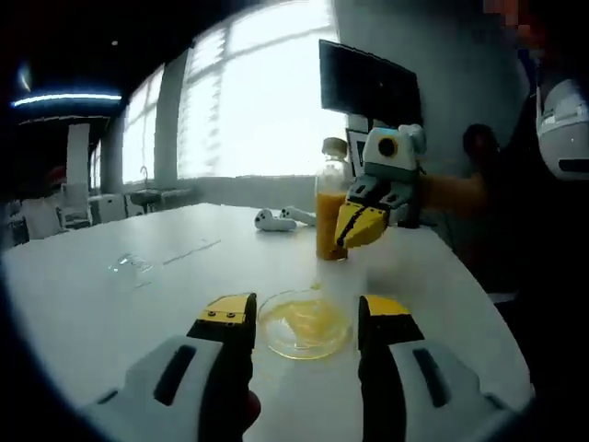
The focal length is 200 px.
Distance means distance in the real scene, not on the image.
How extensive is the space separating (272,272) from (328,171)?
0.21 metres

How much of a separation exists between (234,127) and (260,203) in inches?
27.30

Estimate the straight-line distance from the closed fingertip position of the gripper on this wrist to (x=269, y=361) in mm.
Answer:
98

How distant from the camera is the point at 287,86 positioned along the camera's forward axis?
1253 millimetres

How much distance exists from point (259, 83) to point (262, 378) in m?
1.73

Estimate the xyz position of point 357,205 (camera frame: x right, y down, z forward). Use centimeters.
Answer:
(7.2, -1.0, 24.7)

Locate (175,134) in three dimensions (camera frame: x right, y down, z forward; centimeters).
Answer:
(-142.4, -88.5, 172.9)

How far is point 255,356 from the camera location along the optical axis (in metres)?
0.15

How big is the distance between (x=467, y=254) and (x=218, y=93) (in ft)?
7.83

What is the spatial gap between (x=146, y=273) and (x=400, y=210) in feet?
1.42

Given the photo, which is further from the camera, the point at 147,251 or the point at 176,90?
the point at 176,90

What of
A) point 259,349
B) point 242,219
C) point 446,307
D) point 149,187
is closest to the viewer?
point 259,349

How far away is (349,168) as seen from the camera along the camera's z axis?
35.9 centimetres

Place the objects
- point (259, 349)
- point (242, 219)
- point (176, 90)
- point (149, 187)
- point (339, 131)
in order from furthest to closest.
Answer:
point (149, 187), point (176, 90), point (339, 131), point (242, 219), point (259, 349)

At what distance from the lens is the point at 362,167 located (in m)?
0.86

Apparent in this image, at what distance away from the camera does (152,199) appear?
1321mm

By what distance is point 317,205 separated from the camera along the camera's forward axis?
37.3 cm

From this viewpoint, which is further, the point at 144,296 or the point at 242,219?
the point at 242,219

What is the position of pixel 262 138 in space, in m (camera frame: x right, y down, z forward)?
(-0.299, -0.570, 1.389)

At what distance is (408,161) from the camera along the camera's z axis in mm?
213

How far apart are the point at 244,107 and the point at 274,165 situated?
0.60 meters

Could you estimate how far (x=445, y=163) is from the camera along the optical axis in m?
0.94

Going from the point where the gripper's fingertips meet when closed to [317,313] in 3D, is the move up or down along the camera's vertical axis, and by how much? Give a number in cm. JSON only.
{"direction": "down", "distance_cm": 7.4}

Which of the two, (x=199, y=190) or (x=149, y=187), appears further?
(x=149, y=187)

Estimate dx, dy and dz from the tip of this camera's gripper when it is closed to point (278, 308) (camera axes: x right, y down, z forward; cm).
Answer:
(-2.8, 7.2, 10.7)

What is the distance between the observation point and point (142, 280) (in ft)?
0.80

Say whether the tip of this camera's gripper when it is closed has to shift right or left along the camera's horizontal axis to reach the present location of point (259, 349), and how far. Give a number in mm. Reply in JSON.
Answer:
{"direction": "left", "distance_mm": 41}
